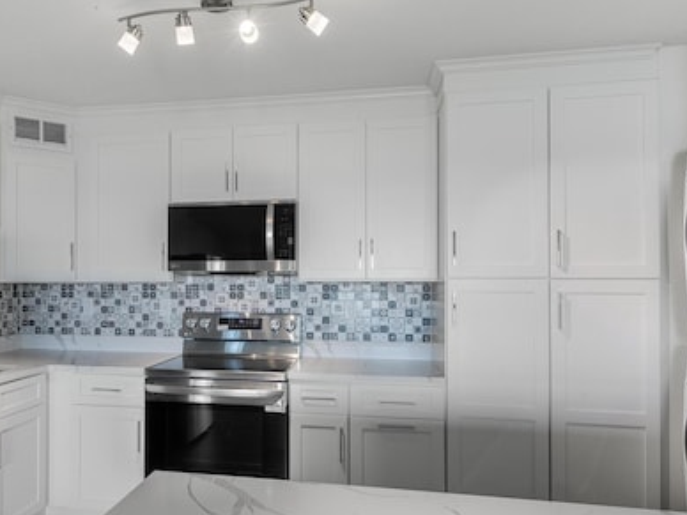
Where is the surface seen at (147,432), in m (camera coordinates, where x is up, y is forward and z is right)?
(-0.90, 2.88, -1.00)

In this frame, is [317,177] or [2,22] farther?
[317,177]

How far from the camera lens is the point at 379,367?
3.09 metres

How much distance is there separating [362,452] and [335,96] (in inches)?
72.6

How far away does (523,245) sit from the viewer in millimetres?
2828

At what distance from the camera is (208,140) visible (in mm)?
3303

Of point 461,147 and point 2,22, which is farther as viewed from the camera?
point 461,147

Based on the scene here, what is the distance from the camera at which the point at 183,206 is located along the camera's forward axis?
3.19m

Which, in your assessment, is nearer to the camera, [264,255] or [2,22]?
[2,22]

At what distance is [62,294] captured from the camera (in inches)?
141

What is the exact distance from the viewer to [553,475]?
9.02 ft

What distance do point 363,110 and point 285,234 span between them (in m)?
0.78

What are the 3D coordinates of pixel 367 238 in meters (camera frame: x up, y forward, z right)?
(0.10, 3.19, 0.12)

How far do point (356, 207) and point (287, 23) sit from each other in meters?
1.11

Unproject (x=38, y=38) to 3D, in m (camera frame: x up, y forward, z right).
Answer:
(0.92, 2.38, -1.28)

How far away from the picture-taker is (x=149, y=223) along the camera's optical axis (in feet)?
10.8

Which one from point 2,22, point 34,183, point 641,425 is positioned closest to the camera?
point 2,22

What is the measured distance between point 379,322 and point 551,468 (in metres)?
1.13

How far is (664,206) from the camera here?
2773 millimetres

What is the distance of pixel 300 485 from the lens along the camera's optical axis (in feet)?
3.71

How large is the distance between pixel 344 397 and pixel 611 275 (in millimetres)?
1308

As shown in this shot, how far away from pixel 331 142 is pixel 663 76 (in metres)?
1.52

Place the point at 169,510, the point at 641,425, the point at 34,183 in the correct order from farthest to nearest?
the point at 34,183, the point at 641,425, the point at 169,510
